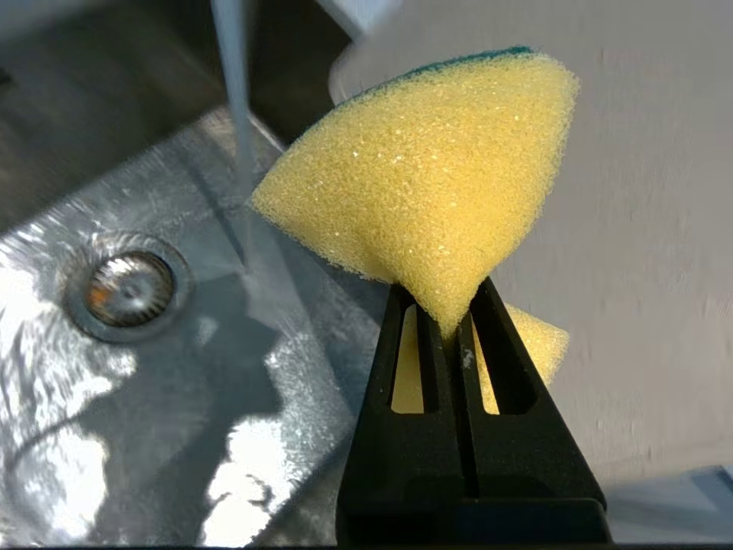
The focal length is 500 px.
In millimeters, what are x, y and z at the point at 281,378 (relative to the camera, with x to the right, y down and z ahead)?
(-83, 103, 497)

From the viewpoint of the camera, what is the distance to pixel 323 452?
19.00 inches

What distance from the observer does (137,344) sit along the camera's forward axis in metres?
0.467

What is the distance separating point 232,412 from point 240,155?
27.7 centimetres

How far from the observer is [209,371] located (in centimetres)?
47.9

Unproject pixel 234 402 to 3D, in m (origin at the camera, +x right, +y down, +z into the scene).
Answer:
(-0.125, 0.121, 0.477)

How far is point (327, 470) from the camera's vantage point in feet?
1.572

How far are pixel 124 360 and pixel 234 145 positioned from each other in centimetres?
25.3

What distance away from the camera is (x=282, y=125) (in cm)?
56.7

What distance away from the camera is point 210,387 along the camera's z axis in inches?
18.68

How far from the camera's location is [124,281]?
0.480 m

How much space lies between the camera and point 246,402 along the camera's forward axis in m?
0.480

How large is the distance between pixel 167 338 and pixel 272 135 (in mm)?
256

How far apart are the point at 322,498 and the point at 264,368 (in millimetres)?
136
